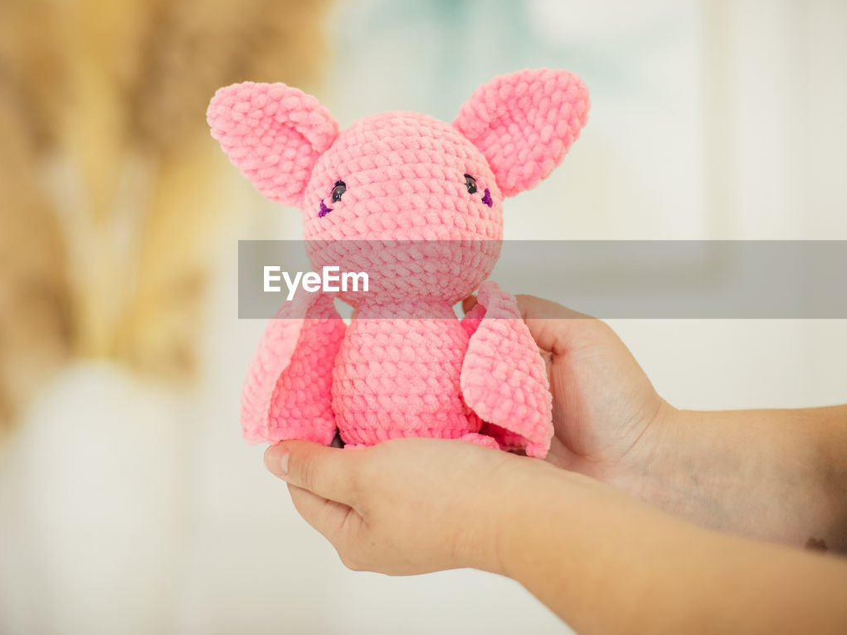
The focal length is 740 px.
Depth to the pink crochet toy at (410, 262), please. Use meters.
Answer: 0.395 m.
